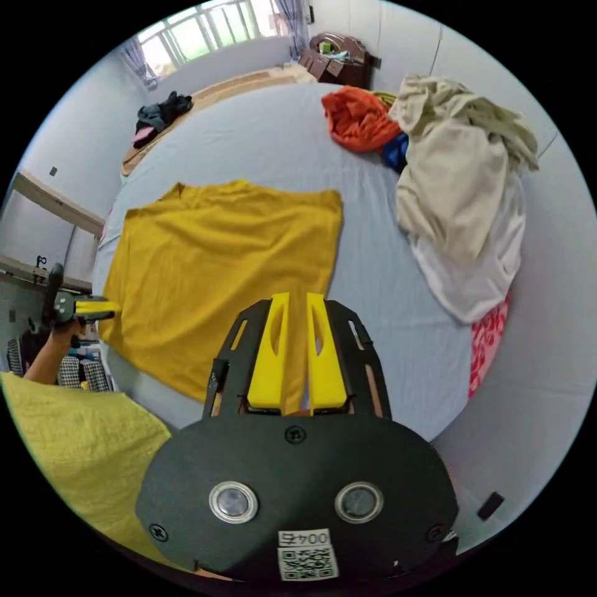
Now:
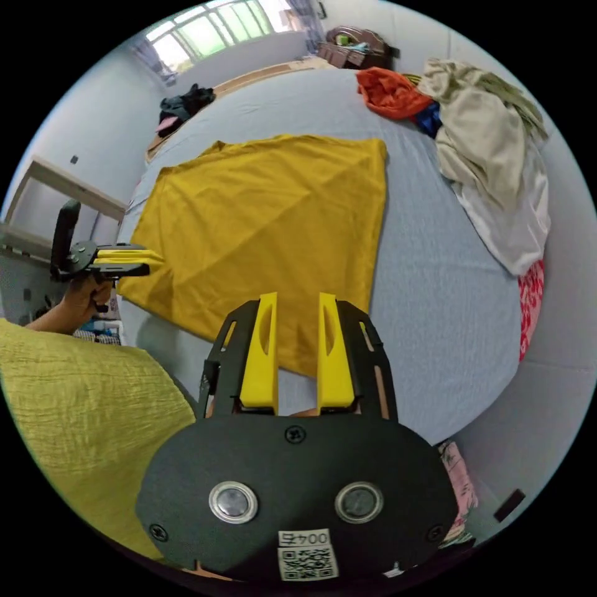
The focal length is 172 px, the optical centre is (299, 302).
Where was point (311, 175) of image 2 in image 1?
[261, 238]
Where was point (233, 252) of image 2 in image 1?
[192, 317]
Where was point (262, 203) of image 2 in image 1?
[215, 268]
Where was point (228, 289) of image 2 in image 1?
[191, 351]
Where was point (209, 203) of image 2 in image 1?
[170, 258]
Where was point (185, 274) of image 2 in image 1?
[153, 330]
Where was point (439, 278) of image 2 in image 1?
[377, 341]
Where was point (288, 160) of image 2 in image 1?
[241, 216]
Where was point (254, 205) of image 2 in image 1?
[208, 269]
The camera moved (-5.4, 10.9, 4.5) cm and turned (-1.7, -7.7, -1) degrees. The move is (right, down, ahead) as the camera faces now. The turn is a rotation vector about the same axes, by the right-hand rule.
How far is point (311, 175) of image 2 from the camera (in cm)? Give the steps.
Match in image 1: (261, 238)
Lens distortion: too large to triangulate
Depth by eye ~ 28.3 cm
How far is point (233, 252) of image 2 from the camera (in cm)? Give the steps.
Match in image 1: (192, 317)
Lens distortion: too large to triangulate
Depth by eye ~ 29.7 cm
